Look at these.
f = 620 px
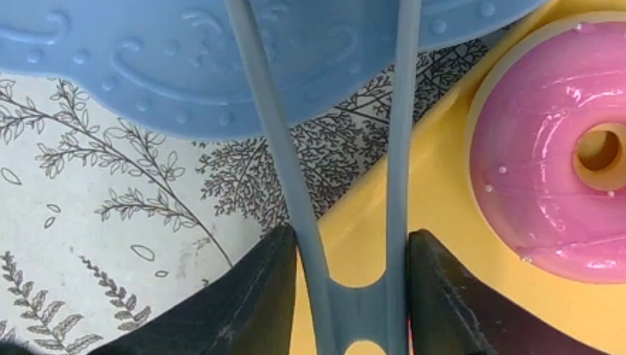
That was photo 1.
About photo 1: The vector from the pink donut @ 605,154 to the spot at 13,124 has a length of 184 millimeters.
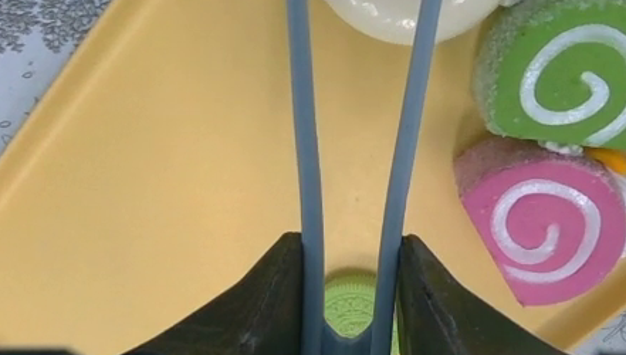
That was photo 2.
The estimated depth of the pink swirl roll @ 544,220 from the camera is 202 millimeters.
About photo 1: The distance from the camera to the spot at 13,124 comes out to 207 millimeters.
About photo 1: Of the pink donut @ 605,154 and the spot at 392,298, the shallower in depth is the spot at 392,298.
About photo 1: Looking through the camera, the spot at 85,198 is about 206 millimeters away.
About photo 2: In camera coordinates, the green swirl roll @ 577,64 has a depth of 182 millimeters.
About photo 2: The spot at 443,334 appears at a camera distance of 82 millimeters.
